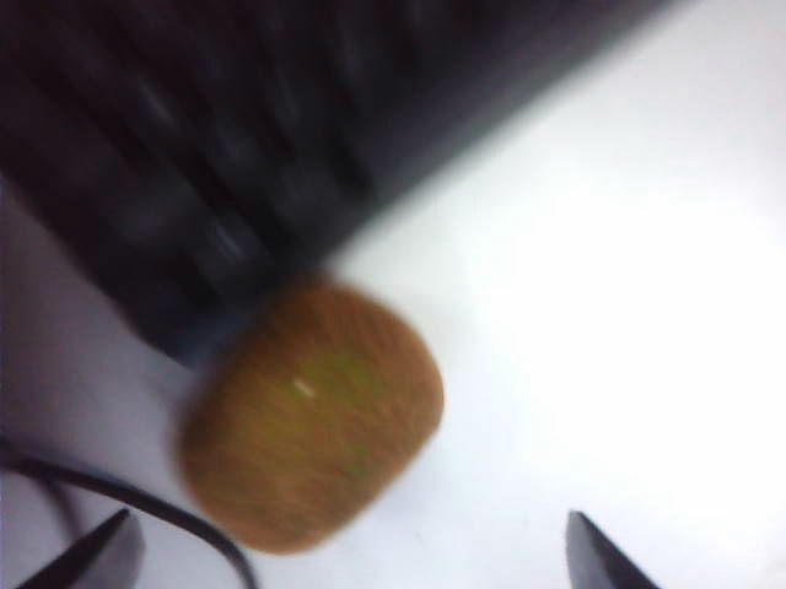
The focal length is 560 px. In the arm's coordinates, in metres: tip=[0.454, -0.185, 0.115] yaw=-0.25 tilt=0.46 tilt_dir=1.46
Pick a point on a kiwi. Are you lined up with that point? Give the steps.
Kiwi: at (313, 411)
Where the gripper would land: (372, 452)
Error right in the picture ≈ -0.013 m
Error up in the picture ≈ 0.010 m
Picture right, in the arm's axes = (cos(yaw), sin(yaw)) = (cos(-0.25), sin(-0.25)) = (0.969, -0.247)
Picture up, in the arm's axes = (-sin(yaw), cos(yaw)) = (0.247, 0.969)
Move = error right × picture right + error up × picture up = -0.013 × (0.969, -0.247) + 0.010 × (0.247, 0.969) = (-0.010, 0.013) m
New position = tip + move = (0.454, -0.185) + (-0.010, 0.013) = (0.444, -0.172) m
Distance to move = √((-0.010)² + 0.013²) = 0.016 m
Lined up (within 0.02 m)? 0.016 < 0.02, so yes
